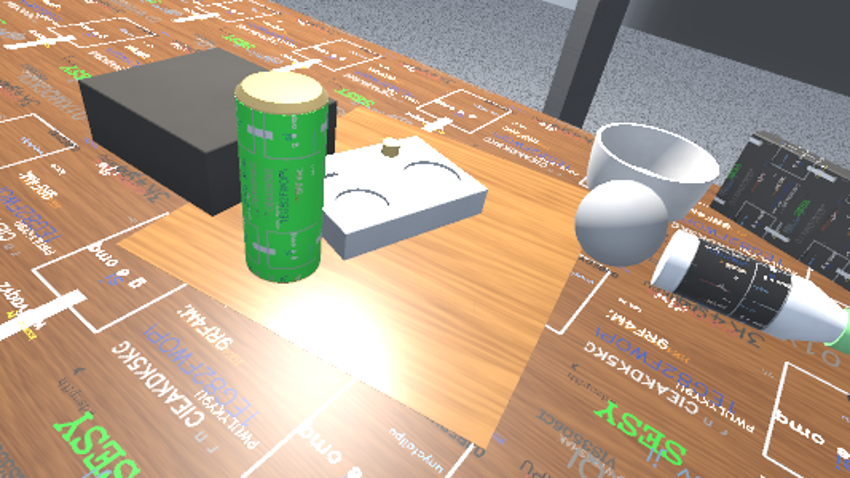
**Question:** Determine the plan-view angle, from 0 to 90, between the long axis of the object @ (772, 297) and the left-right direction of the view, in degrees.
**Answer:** 28 degrees

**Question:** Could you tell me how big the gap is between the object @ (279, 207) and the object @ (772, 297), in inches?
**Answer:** 10.0 inches

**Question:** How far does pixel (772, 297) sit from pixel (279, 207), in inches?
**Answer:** 13.6 inches

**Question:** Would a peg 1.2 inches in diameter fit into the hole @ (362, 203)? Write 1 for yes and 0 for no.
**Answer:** 1

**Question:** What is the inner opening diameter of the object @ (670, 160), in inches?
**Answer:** 4.3 inches

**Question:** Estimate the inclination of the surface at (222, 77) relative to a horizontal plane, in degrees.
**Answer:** 0 degrees

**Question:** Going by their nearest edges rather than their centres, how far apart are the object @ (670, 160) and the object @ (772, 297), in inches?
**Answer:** 2.5 inches

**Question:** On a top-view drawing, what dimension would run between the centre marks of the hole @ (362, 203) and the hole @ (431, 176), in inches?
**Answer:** 3.1 inches

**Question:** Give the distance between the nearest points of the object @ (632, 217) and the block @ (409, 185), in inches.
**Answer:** 3.0 inches

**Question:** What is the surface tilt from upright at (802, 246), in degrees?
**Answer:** 0 degrees

